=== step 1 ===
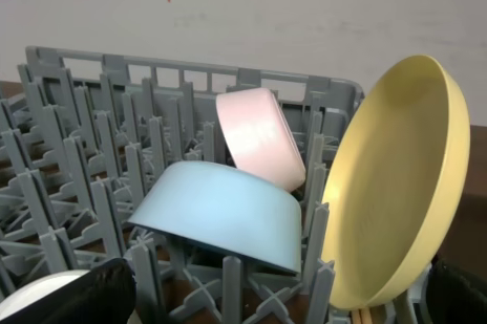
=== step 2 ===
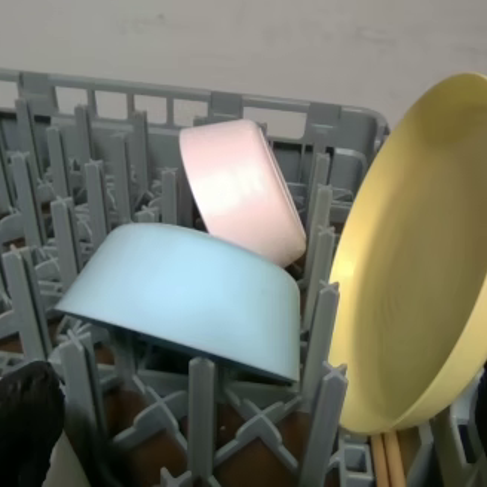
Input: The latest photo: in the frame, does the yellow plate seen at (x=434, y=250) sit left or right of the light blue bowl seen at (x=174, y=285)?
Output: right
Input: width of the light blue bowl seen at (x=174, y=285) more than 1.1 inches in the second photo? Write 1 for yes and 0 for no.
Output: 1
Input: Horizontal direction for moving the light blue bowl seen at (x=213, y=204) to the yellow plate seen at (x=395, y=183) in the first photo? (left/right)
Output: right
